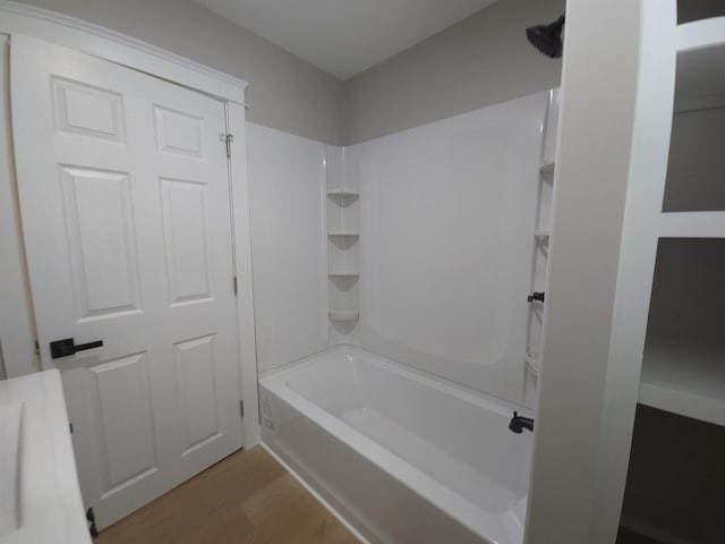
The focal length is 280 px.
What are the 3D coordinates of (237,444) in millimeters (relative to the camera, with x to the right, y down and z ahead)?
(-807, 1114, 1805)

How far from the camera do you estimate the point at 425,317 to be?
1.88m

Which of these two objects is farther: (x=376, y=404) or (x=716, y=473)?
(x=376, y=404)

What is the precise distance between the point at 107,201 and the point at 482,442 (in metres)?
2.23

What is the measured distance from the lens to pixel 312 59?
1.93 m

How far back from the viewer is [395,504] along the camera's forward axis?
44.1 inches

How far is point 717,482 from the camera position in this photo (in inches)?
41.9

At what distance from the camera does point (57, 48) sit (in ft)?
3.62

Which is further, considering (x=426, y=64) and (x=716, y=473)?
(x=426, y=64)

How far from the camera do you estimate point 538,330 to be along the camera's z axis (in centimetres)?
144

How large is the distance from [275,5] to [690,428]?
267 centimetres

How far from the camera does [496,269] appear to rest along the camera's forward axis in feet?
5.10

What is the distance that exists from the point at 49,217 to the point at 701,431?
8.86 ft

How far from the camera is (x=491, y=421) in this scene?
152 centimetres

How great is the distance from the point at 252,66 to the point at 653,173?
1993 millimetres

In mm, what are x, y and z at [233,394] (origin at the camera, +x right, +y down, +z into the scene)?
(-807, 771, 1756)

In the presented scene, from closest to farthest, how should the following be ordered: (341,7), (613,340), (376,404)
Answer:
1. (613,340)
2. (341,7)
3. (376,404)

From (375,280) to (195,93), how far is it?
156 centimetres

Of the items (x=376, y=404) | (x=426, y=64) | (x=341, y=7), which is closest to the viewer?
(x=341, y=7)

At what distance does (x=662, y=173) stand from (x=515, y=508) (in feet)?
3.74

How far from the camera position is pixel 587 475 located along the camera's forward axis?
53 cm

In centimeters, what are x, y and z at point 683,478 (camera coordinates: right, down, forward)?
(128, 83, 112)

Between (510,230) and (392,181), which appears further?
(392,181)
